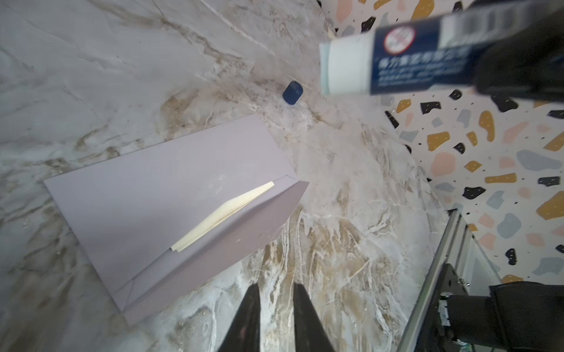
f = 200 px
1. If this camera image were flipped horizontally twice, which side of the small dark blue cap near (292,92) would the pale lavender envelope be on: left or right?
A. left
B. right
A
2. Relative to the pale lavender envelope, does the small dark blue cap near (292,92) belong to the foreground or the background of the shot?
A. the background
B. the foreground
A
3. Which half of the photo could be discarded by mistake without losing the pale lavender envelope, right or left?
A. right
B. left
A
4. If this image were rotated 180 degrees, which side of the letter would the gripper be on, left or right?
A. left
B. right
A
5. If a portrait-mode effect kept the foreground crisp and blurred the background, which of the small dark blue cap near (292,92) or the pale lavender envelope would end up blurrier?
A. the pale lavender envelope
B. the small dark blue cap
B
